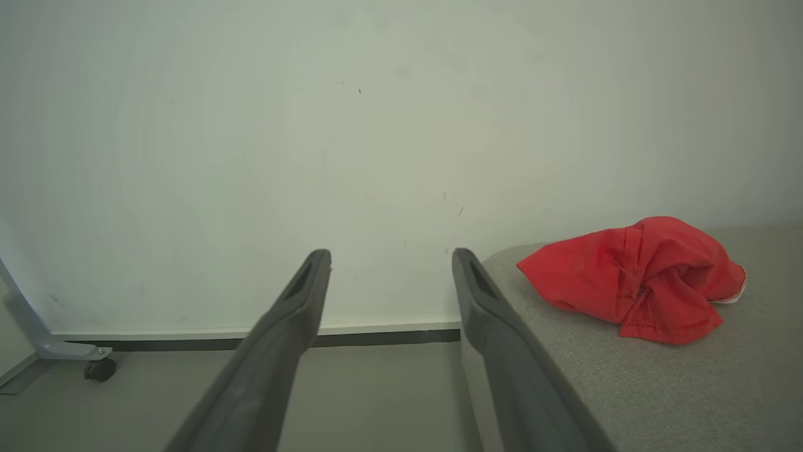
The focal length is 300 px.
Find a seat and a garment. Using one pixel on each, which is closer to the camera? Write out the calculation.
Seat: at (689, 389), depth ≈ 23.6 cm
Garment: at (633, 279), depth ≈ 28.1 cm
Depths: 23.6 < 28.1
Closer to the camera: seat
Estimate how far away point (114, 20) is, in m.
0.487
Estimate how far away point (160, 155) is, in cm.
58.4
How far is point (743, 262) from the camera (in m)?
0.359
